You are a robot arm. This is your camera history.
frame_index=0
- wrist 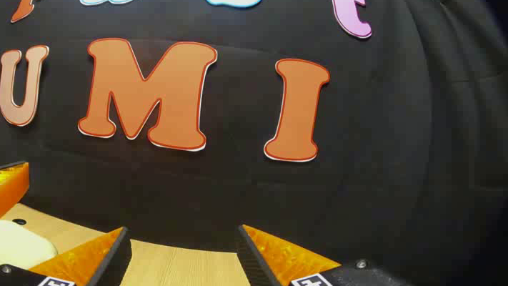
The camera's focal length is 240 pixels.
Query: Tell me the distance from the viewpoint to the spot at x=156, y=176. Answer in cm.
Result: It's about 54.6 centimeters away.
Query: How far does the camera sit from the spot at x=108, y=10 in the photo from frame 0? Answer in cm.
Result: It's roughly 46.8 centimeters from the lens.
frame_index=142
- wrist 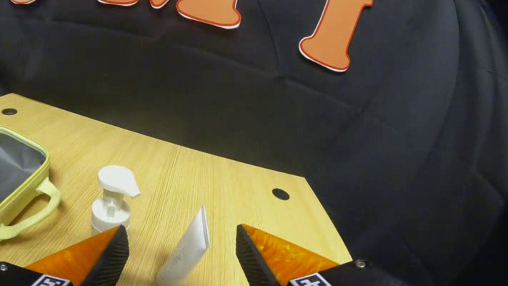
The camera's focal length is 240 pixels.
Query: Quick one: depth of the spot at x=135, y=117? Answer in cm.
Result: I'd say 54.4 centimeters.
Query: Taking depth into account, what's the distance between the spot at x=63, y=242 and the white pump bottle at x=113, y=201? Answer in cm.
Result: Approximately 16.2 centimeters.
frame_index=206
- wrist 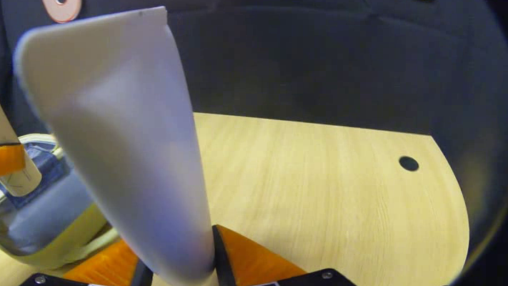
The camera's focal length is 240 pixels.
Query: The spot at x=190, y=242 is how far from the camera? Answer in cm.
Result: Somewhere near 8.5 centimeters.
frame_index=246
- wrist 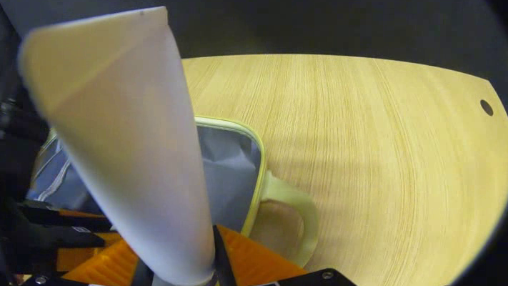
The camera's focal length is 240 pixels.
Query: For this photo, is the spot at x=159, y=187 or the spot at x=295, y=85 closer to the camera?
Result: The spot at x=159, y=187 is closer.
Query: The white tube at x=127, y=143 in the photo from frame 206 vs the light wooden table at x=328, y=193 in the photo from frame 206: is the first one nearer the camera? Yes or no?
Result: Yes
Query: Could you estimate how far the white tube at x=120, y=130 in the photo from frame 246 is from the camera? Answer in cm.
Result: The depth is 5.1 centimeters.
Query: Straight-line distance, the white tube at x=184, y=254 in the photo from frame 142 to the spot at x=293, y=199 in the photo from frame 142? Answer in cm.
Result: Around 42.7 centimeters, point to point.
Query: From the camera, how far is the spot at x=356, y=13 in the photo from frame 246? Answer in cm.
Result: About 34.7 centimeters from the camera.
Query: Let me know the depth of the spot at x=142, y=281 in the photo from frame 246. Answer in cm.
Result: It's about 7.5 centimeters away.
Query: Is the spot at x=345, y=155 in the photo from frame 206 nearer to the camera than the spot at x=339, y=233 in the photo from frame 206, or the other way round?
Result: The spot at x=339, y=233 in the photo from frame 206 is closer.
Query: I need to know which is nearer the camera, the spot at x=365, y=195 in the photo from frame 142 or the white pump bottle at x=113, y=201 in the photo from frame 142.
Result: The white pump bottle at x=113, y=201 in the photo from frame 142 is nearer the lens.
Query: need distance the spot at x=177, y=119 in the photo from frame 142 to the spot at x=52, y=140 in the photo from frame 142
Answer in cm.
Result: Around 32.3 centimeters.
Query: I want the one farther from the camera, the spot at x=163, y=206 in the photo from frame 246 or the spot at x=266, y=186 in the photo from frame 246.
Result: That would be the spot at x=266, y=186 in the photo from frame 246.
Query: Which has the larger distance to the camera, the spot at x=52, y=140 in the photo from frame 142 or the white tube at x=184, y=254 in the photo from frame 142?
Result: It would be the spot at x=52, y=140 in the photo from frame 142.
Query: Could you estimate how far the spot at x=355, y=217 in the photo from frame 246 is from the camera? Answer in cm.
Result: It's 24.1 centimeters away.
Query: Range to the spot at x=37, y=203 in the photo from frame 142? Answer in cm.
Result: Estimated at 22.0 centimeters.
